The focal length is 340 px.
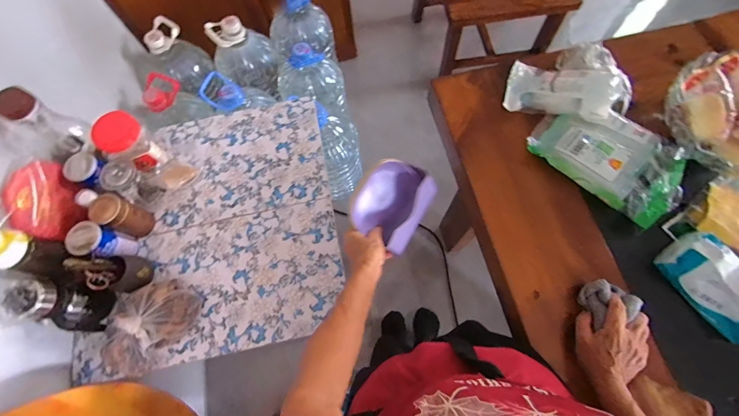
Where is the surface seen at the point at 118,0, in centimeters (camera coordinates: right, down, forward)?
(-80.8, -66.7, 109.3)

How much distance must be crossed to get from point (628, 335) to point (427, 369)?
305 millimetres

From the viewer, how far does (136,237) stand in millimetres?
793

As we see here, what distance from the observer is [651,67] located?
0.710 metres

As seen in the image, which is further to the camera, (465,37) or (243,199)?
(465,37)

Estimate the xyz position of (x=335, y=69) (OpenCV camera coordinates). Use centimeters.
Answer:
(-11.8, -47.2, 115.8)

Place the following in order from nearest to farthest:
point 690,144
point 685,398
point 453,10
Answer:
point 685,398
point 690,144
point 453,10

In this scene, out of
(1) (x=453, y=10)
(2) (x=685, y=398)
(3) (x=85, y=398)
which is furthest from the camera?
(1) (x=453, y=10)

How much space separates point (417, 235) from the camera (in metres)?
1.368

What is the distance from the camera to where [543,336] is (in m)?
0.531

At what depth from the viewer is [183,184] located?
80.8 cm

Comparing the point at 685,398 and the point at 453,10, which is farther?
the point at 453,10

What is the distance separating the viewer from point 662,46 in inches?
27.77

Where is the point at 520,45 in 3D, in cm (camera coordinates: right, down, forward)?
(65.9, -70.6, 147.8)

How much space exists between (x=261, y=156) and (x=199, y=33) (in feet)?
2.297

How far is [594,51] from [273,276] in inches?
31.48

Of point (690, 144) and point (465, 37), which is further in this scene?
point (465, 37)

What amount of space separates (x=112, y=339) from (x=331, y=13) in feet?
4.220

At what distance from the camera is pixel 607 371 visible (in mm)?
477

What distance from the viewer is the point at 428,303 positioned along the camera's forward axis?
1.316 meters

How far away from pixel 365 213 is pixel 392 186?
0.063 m

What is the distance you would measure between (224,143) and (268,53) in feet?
1.674

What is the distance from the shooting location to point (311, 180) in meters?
0.821
